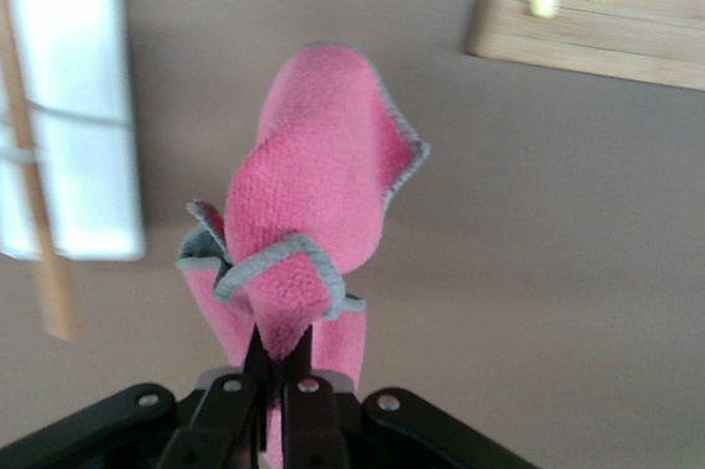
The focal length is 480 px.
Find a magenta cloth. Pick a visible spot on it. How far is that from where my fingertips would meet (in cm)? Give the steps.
Where the fingertips would meet: at (282, 367), depth: about 16.4 cm
Magenta cloth: at (326, 167), depth: about 13.9 cm
Forward = object depth - fingertip depth = 13.9 - 16.4 = -2.5 cm
Right of the fingertips: about 1.4 cm
Down from the fingertips: about -6.8 cm
Straight-line distance = sqrt(forward^2 + right^2 + down^2) = sqrt((-2.5)^2 + 1.4^2 + (-6.8)^2) = 7.4 cm
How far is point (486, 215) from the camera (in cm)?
40.4
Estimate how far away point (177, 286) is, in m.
0.41
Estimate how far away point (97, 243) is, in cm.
37.3
